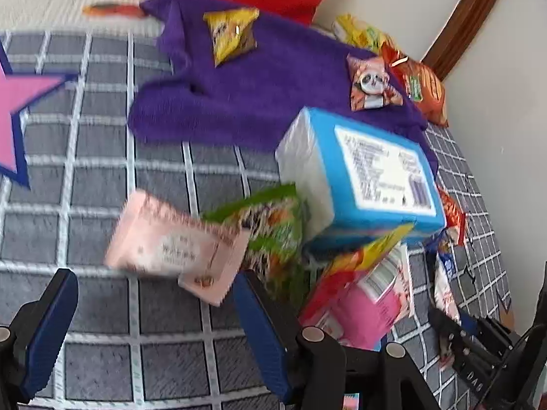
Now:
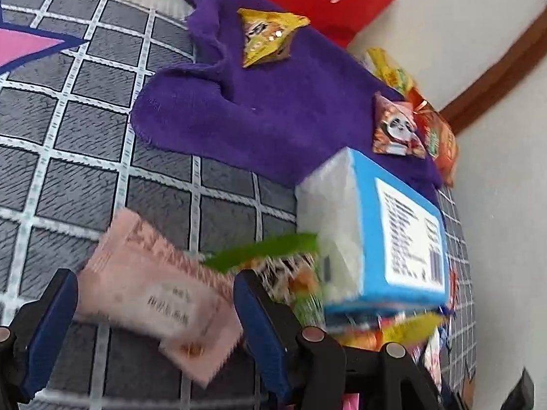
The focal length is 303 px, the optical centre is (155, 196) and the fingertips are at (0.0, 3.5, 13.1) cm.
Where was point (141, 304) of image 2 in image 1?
[158, 253]
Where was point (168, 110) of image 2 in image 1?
[155, 114]
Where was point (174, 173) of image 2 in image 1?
[170, 159]
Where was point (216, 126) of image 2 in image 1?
[196, 119]
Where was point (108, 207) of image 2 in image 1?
[123, 191]
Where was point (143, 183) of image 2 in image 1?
[147, 172]
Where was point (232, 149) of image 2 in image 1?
[214, 133]
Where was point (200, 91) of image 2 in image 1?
[177, 96]
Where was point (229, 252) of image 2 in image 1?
[222, 208]
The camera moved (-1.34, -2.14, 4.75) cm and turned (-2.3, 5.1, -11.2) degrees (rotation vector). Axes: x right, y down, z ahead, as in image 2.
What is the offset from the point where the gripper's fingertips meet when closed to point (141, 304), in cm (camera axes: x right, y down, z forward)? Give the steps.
Same point in image 1: (158, 253)
Lens distortion: small
Corrected for the turn = (158, 253) rotated by (2.3, -5.1, 11.2) degrees = (121, 238)
Parallax in y = 238 - 304 = -66 px
Pixels from centre = 238 - 196 = 42 px
Depth = (focal length * move down - pixels from centre * move ahead) / parallax = (303 * (-2.14) - 42 * 4.75) / (-66) = (-648.42 - 199.5) / (-66) = -847.92 / (-66) = 12.8 cm
Right of the camera ~ -0.6 cm
Down from the camera ~ 4.8 cm
Offset = (right, down, depth) - fingertips = (-0.6, 4.8, 12.8) - (0.0, 3.5, 13.1) = (-0.6, 1.3, -0.3) cm
Between the fingers? maybe
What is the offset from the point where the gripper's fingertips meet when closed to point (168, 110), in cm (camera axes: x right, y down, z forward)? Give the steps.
Same point in image 1: (155, 114)
Lens distortion: small
Corrected for the turn = (155, 114) rotated by (2.3, -5.1, 11.2) degrees = (145, 100)
Parallax in x = 145 - 168 = -23 px
Pixels from centre = 145 - 155 = -10 px
Depth = (focal length * move right - pixels from centre * move ahead) / parallax = (303 * (-1.34) - (-10) * 4.75) / (-23) = (-406.02 - (-47.5)) / (-23) = -358.52 / (-23) = 15.6 cm
Right of the camera ~ 0.7 cm
Down from the camera ~ -4.6 cm
Offset = (right, down, depth) - fingertips = (0.7, -4.6, 15.6) - (0.0, 3.5, 13.1) = (0.7, -8.1, 2.5) cm
Between the fingers? no
